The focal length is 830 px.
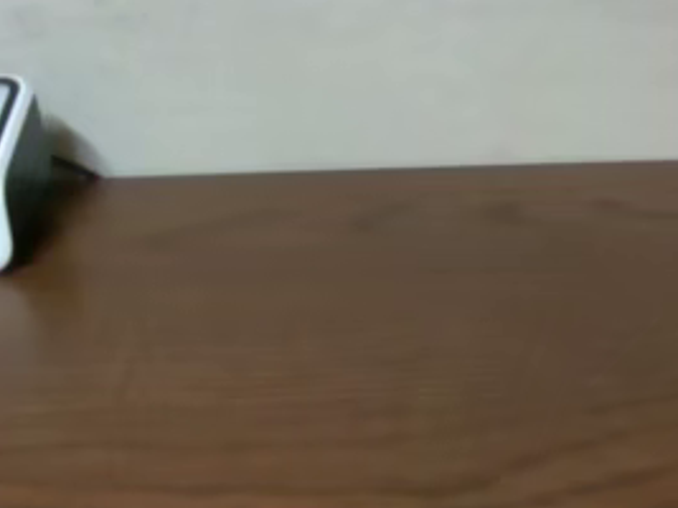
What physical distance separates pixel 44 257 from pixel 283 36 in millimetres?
216

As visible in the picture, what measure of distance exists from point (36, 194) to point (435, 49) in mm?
284

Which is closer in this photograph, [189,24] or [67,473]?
[67,473]

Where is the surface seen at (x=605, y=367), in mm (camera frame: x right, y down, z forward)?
(130, 55, 390)

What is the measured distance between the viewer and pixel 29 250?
0.53 metres

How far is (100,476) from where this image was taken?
0.35 meters

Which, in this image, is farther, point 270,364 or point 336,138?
point 336,138

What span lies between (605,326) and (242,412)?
0.19 metres

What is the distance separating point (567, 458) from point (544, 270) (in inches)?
6.25

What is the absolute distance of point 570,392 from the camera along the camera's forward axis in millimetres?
376

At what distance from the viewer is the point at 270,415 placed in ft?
1.23

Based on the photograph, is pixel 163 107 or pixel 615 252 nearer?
pixel 615 252

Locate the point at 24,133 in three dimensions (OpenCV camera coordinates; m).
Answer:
(-0.191, -0.073, 0.525)

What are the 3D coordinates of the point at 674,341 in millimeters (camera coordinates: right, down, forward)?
(172, 45, 405)

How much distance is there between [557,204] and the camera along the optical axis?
0.55 metres

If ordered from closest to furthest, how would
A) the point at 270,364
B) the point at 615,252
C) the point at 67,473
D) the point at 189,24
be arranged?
1. the point at 67,473
2. the point at 270,364
3. the point at 615,252
4. the point at 189,24

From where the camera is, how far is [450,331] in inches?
16.69

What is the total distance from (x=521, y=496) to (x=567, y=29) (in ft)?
1.21

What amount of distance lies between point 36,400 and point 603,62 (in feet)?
1.42

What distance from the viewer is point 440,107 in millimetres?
600

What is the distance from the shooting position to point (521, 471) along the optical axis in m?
0.33

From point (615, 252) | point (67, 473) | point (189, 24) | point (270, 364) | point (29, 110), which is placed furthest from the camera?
point (189, 24)

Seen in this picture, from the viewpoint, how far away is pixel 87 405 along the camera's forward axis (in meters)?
0.39
